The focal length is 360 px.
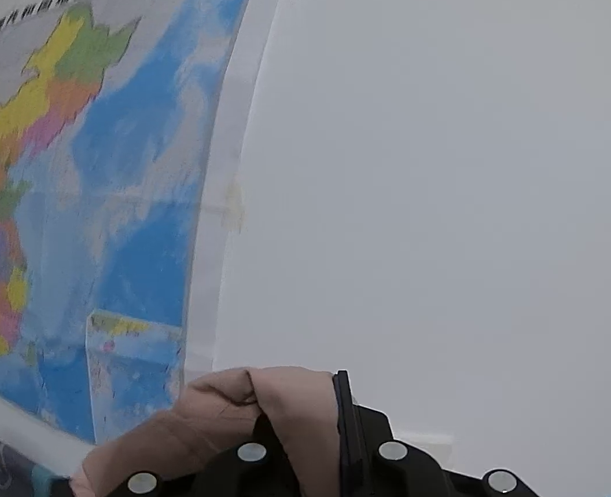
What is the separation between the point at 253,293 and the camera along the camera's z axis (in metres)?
0.364

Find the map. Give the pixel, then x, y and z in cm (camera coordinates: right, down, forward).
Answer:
(57, 178), at (-31.6, -10.1, 37.2)

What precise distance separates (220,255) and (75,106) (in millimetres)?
294

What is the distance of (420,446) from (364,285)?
7.58 inches

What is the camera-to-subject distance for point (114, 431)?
0.362 m

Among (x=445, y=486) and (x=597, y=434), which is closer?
(x=445, y=486)

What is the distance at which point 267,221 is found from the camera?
0.362m

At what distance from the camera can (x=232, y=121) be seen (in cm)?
36.2

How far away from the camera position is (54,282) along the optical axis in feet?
1.215

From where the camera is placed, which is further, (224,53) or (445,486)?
(224,53)

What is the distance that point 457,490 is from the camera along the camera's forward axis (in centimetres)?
6.3

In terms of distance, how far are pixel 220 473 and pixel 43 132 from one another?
509 mm

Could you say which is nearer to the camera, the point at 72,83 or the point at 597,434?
the point at 597,434

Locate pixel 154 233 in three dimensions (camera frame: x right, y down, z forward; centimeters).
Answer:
(-16.5, -2.0, 36.7)

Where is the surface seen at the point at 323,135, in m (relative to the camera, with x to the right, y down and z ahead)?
(0.018, -0.117, 0.358)

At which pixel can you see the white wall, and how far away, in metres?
(491,178), 0.342 metres

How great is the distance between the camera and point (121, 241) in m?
0.368

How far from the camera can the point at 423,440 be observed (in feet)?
1.101

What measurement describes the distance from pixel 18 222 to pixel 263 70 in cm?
37.8

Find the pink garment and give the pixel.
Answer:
(300, 404)
